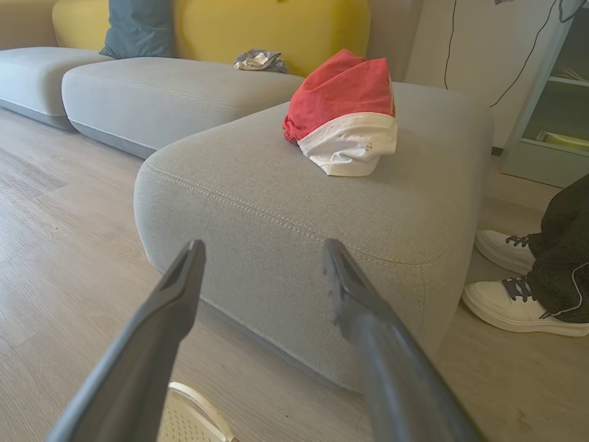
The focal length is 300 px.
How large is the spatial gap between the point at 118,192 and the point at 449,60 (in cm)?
160.5

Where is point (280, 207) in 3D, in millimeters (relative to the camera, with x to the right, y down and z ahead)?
(-20, -19, 413)

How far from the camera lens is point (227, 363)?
584 mm

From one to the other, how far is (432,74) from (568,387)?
4.623ft

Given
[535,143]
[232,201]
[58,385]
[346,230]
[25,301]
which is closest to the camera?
[346,230]

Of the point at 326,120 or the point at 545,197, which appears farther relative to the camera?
the point at 545,197

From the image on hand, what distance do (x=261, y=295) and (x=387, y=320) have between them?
1.294 feet

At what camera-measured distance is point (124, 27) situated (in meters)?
1.468

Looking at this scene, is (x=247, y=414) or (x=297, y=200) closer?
(x=297, y=200)

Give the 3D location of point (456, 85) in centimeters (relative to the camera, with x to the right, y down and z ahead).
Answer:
(79.3, -66.7, 149.1)

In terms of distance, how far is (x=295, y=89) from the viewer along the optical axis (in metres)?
1.037

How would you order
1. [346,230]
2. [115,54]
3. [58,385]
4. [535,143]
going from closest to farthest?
[346,230] → [58,385] → [535,143] → [115,54]

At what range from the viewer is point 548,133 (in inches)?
52.78

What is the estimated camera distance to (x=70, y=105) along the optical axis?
1.295 metres

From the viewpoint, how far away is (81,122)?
130.1 centimetres

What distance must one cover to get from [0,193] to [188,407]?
118.3cm

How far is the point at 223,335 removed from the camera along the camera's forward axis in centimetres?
63.3

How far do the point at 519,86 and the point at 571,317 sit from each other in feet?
3.770

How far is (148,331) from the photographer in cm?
6.7

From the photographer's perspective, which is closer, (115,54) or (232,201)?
(232,201)

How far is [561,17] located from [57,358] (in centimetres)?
192.2

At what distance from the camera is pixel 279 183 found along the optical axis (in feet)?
1.446

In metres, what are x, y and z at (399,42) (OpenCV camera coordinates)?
(0.453, -0.777, 1.302)
